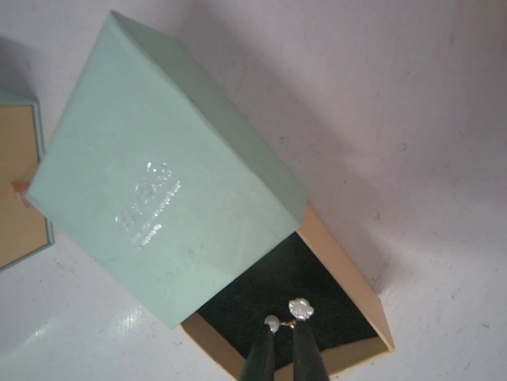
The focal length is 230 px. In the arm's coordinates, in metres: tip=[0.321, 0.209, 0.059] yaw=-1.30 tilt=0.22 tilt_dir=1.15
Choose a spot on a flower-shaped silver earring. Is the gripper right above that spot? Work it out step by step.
Flower-shaped silver earring: at (300, 308)
Spot straight below the gripper: (279, 275)
Gap right in the image ≈ 0.012 m
Gap up in the image ≈ -0.017 m
Image right, in the arm's axes = (cos(yaw), sin(yaw)) = (cos(-1.30), sin(-1.30)) = (0.267, -0.964)
Image up, in the arm's axes = (-sin(yaw), cos(yaw)) = (0.964, 0.267)
Move = gap right × image right + gap up × image up = 0.012 × (0.267, -0.964) + (-0.017) × (0.964, 0.267) = (-0.013, -0.016) m
New position = tip + move = (0.321, 0.209) + (-0.013, -0.016) = (0.308, 0.193) m
Distance to move = √((-0.013)² + (-0.016)²) = 0.021 m
Lined up (within 0.02 m)? 0.021 ≥ 0.02, so no
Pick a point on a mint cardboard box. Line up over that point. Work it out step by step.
Mint cardboard box: at (153, 166)
Spot straight below the gripper: (279, 275)
Gap right in the image ≈ -0.048 m
Gap up in the image ≈ 0.061 m
Image right, in the arm's axes = (cos(yaw), sin(yaw)) = (cos(-1.30), sin(-1.30)) = (0.267, -0.964)
Image up, in the arm's axes = (-sin(yaw), cos(yaw)) = (0.964, 0.267)
Move = gap right × image right + gap up × image up = -0.048 × (0.267, -0.964) + 0.061 × (0.964, 0.267) = (0.046, 0.063) m
New position = tip + move = (0.321, 0.209) + (0.046, 0.063) = (0.367, 0.272) m
Distance to move = √(0.046² + 0.063²) = 0.078 m
Already lined up (within 0.02 m)? 0.078 ≥ 0.02, so no
